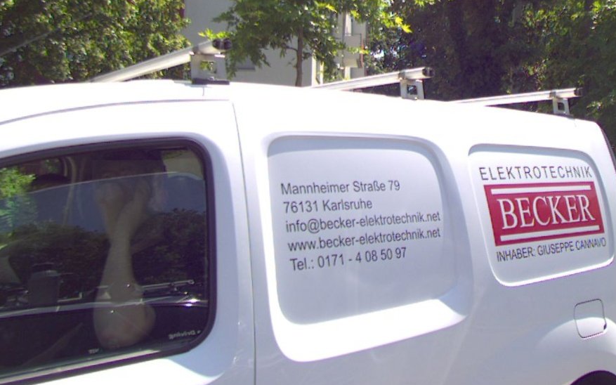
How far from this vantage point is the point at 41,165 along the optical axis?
1778 millimetres

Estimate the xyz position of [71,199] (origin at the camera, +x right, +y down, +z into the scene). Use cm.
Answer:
(-57, 1, 175)

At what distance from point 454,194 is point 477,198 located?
0.09 metres

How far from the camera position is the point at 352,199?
2202 millimetres

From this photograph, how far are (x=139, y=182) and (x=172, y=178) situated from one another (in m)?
0.11

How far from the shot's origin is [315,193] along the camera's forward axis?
6.94 feet

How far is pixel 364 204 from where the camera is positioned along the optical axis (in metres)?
2.25

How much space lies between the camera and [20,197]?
1693 millimetres

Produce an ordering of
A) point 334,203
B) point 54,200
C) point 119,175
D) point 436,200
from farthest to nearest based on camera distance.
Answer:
point 436,200
point 334,203
point 119,175
point 54,200

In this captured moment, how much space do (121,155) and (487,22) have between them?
624 inches

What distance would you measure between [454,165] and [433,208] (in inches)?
8.6

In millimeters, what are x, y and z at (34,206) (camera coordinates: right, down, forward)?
(-631, 28, 1697)

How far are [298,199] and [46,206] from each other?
0.70 metres

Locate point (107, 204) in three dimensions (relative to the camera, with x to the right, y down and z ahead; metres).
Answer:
(-0.50, 0.03, 1.80)

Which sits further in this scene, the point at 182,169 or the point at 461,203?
the point at 461,203

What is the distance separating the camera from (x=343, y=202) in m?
2.19

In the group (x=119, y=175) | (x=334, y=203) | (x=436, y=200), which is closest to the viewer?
(x=119, y=175)

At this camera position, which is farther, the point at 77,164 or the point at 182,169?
the point at 182,169

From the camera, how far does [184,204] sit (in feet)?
6.65

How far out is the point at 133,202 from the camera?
2.06 meters

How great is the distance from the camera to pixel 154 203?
6.80 feet

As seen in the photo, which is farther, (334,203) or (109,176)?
(334,203)

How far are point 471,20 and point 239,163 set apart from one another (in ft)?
48.7
